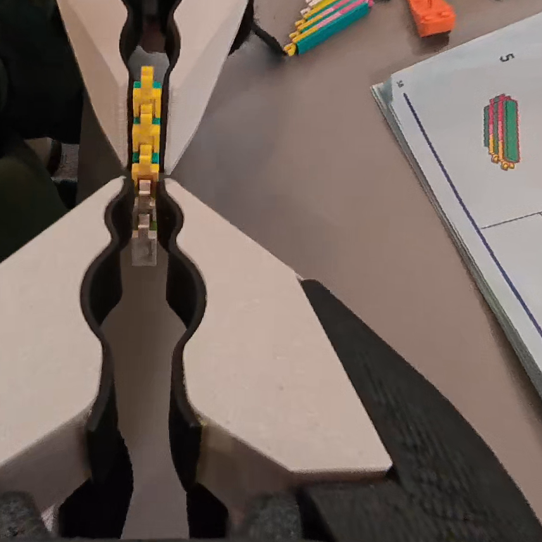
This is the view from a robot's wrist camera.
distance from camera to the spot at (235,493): 7.5 centimeters.
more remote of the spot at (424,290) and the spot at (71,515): The spot at (424,290).
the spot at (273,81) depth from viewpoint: 30.7 centimeters.
